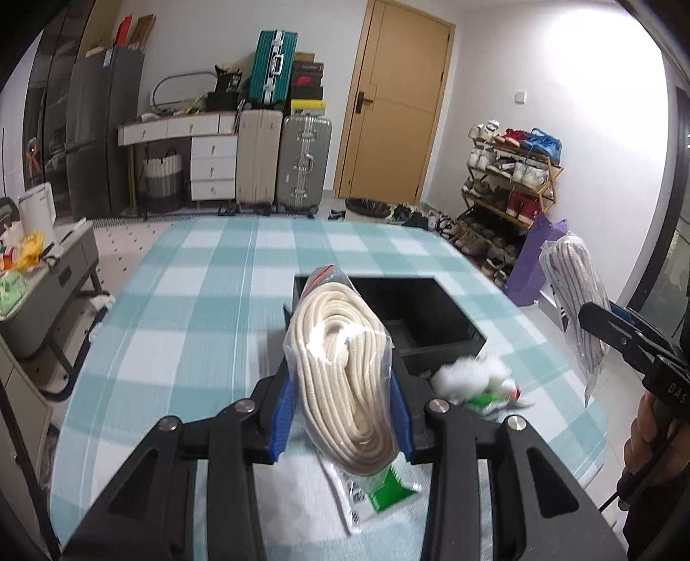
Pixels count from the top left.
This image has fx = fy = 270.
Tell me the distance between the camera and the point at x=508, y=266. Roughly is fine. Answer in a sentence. Along the camera's viewing axis, the point at x=508, y=266 is 5 ft out.
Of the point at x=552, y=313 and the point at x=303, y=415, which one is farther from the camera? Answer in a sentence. Between the point at x=303, y=415 and the point at x=552, y=313, the greater distance from the camera belongs to the point at x=552, y=313.
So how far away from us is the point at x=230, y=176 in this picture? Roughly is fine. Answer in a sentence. The estimated depth of the point at x=230, y=176 from the camera is 5 ft.
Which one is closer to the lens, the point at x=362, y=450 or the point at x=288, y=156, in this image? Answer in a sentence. Of the point at x=362, y=450 and the point at x=288, y=156, the camera is closer to the point at x=362, y=450.
